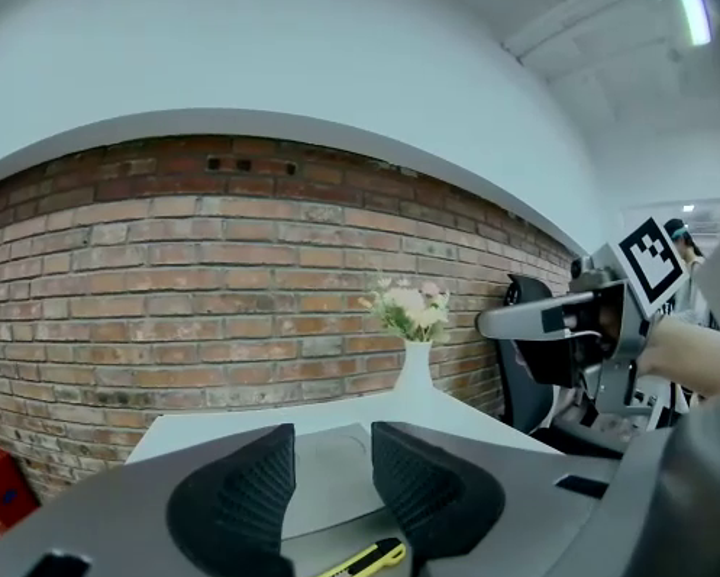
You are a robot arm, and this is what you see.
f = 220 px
[request] depth of pixel column 138, row 286
[reply] Roughly 34.7 cm
[request] Which is further into the scene, pixel column 349, row 403 or pixel column 186, row 442?
[reply] Pixel column 349, row 403
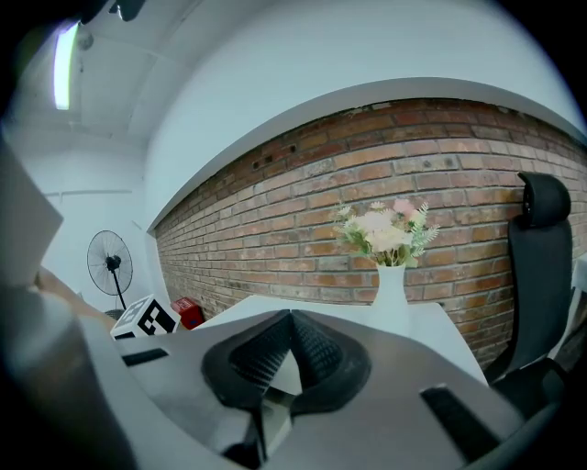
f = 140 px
[request] depth of pixel column 359, row 296
[reply] Roughly 43.4 cm
[request] Which is further into the scene, pixel column 204, row 216 or pixel column 257, row 228?
[reply] Pixel column 204, row 216
